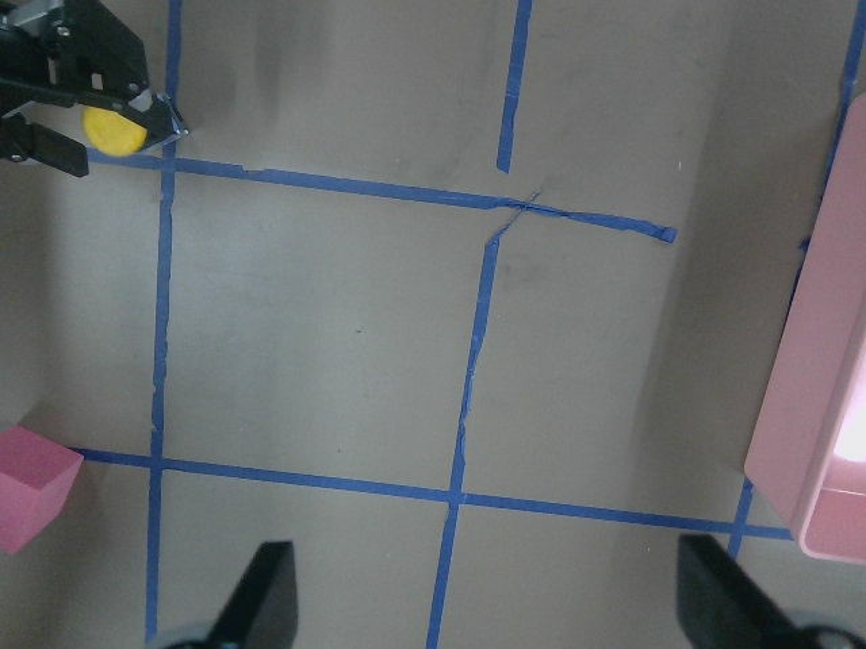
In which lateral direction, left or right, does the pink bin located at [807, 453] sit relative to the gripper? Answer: right
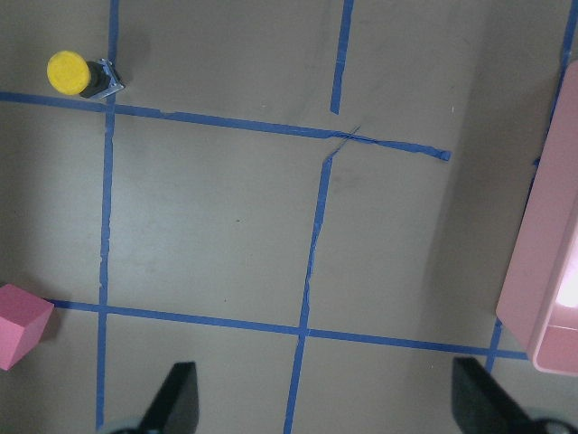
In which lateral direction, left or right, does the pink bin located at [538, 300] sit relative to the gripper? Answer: right
